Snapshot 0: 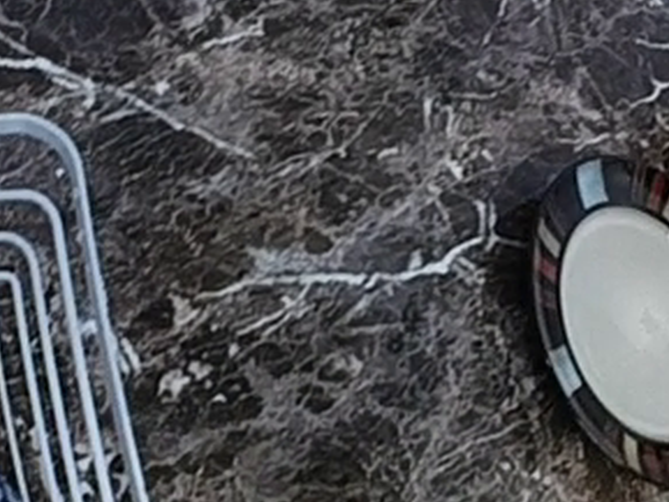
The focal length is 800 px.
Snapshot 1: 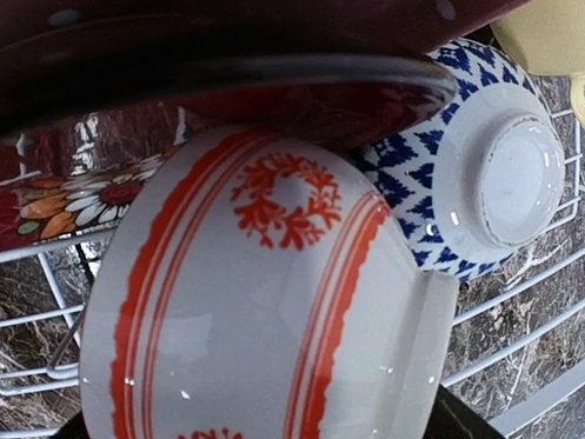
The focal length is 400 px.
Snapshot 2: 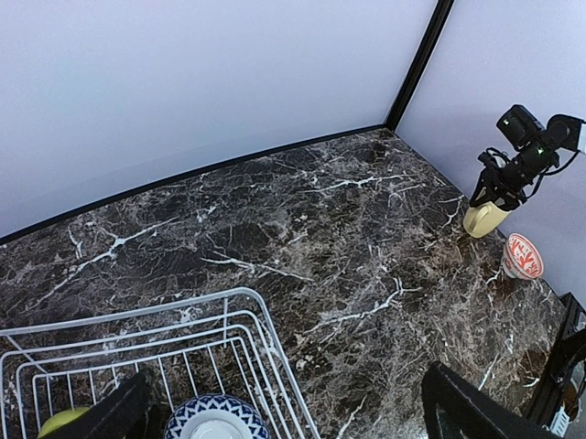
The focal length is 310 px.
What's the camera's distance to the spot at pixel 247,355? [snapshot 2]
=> The depth is 369 mm.
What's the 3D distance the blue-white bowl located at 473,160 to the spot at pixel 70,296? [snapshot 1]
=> Somewhere around 187 mm.
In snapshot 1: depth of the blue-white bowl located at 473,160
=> Its depth is about 125 mm.
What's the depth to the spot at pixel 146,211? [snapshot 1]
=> 66 mm.
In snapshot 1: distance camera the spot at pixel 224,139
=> 75 mm.
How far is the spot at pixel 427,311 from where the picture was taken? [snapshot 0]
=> It's roughly 429 mm from the lens.
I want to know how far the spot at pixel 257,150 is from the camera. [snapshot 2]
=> 662 mm.
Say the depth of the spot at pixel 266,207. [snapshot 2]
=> That's 545 mm.
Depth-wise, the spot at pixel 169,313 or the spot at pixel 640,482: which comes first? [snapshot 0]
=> The closer one is the spot at pixel 169,313.
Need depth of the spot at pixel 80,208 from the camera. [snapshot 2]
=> Close to 454 mm.
